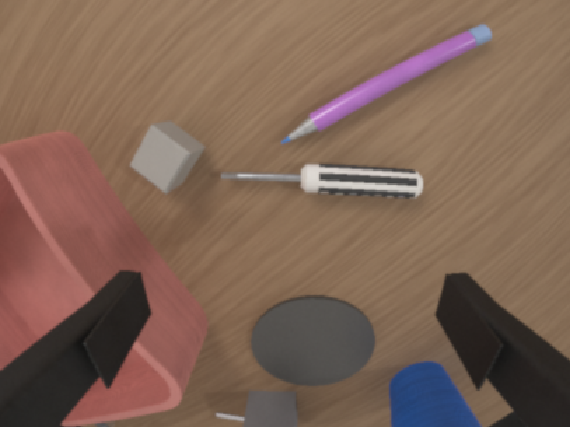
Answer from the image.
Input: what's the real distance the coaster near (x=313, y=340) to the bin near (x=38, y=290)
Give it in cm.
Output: About 27.0 cm.
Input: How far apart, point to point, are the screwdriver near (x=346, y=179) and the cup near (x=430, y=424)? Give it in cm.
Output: My estimate is 18.0 cm.
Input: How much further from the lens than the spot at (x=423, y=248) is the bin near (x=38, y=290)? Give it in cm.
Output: Close to 4.0 cm.
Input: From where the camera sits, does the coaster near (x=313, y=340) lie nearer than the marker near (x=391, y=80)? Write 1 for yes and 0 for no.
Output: 0
